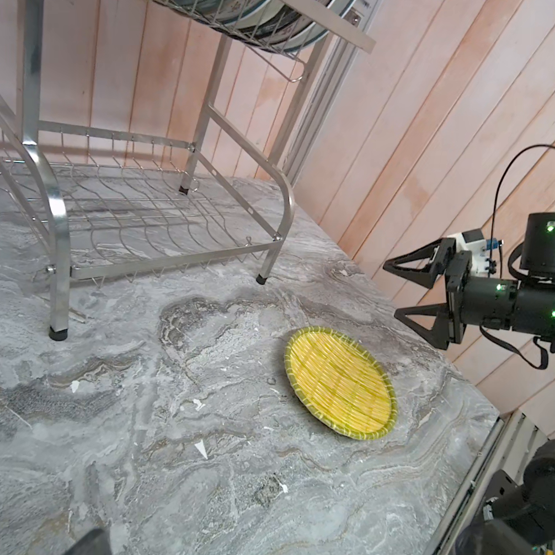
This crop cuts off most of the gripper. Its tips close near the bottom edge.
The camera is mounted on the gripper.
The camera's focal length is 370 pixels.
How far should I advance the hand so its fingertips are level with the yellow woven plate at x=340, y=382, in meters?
About 0.370 m, forward only.
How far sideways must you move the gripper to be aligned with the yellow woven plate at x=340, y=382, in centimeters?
Estimate: 6.2 cm to the right.
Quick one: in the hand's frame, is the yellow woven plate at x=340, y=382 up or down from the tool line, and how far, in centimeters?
Move 20.6 cm down.
